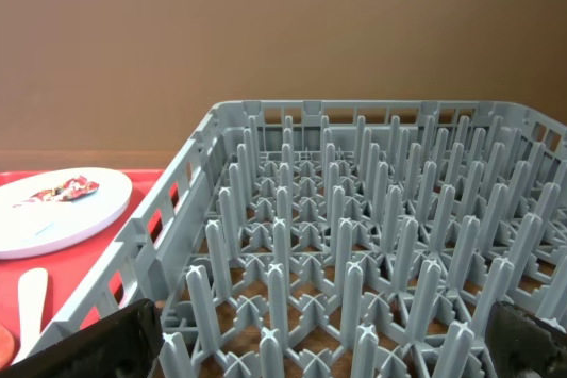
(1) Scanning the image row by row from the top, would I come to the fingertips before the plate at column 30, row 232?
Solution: no
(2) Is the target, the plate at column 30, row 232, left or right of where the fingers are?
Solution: left
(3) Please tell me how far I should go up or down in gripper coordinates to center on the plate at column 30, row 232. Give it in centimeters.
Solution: 13.0 down
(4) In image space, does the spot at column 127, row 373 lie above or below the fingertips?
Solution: below
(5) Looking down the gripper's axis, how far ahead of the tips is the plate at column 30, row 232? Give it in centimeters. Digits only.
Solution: 25.4
